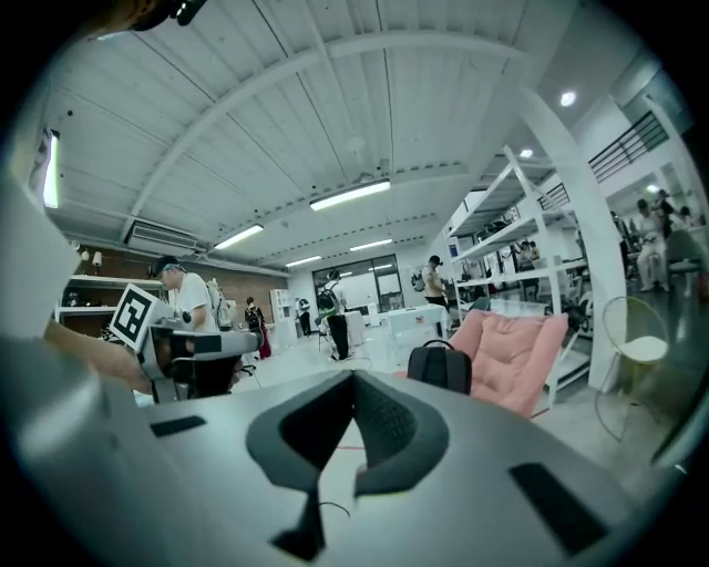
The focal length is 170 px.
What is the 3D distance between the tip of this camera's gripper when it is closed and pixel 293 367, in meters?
3.469

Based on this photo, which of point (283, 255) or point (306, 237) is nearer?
point (306, 237)

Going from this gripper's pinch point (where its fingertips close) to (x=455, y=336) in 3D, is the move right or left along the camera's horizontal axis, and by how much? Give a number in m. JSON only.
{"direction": "right", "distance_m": 0.634}

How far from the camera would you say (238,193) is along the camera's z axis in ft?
6.797

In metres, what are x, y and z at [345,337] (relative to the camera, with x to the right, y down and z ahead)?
(-0.197, 0.937, 3.002)

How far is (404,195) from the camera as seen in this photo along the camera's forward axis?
304.0cm

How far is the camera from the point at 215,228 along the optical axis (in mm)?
2763

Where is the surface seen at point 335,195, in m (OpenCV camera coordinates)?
(-0.292, -1.284, 2.190)

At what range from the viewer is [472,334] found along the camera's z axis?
0.864 metres

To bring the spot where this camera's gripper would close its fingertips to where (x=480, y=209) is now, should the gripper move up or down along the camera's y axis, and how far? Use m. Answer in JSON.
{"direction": "up", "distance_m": 0.983}

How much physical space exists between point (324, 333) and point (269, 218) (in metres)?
2.585

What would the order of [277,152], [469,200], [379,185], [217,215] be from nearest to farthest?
[277,152] < [379,185] < [217,215] < [469,200]

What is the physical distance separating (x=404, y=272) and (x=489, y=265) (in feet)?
11.548

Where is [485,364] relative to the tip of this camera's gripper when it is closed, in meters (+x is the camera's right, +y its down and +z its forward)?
(0.705, 0.370, 0.614)

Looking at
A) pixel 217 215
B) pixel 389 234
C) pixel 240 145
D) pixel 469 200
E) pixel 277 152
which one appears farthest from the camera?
pixel 469 200

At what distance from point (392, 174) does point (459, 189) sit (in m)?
1.471

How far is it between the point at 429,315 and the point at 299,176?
8.978 ft

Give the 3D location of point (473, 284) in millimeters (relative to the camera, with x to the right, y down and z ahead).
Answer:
(1636, -31, 2057)

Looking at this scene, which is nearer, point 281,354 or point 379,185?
point 379,185

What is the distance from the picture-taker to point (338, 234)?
447.9 cm

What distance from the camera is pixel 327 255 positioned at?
5184 millimetres

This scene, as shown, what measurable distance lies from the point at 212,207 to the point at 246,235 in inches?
30.43

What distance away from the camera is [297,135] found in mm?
1433

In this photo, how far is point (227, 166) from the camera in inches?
60.10

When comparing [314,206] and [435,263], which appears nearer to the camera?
[314,206]

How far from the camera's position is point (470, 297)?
5.223 m

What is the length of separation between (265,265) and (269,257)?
0.405m
